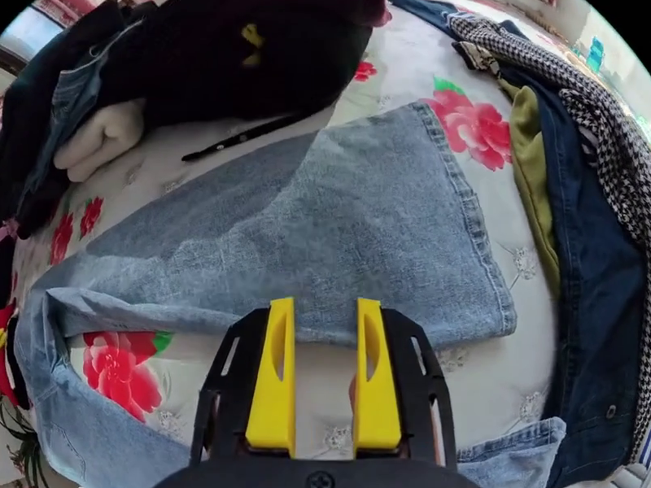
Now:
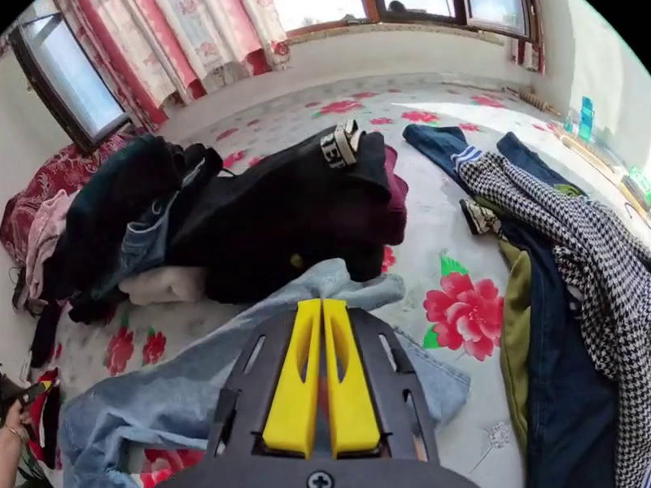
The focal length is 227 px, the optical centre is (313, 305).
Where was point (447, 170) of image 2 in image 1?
[437, 25]
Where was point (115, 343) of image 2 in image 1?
[57, 234]
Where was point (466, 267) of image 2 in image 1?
[463, 89]
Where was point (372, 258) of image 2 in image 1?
[348, 33]
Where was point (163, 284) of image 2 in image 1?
[95, 127]
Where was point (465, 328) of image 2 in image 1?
[468, 136]
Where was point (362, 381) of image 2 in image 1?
moved
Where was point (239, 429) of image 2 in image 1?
on the gripper
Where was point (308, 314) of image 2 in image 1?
moved
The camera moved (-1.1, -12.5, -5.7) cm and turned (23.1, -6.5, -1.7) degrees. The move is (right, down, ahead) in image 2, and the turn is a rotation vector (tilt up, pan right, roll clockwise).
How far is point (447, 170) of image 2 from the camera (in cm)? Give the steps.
In image 1: (437, 25)
Lens distortion: too large to triangulate
Depth ~ 39.2 cm
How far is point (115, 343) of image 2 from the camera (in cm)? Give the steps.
In image 1: (57, 234)
Lens distortion: too large to triangulate
Depth ~ 43.6 cm
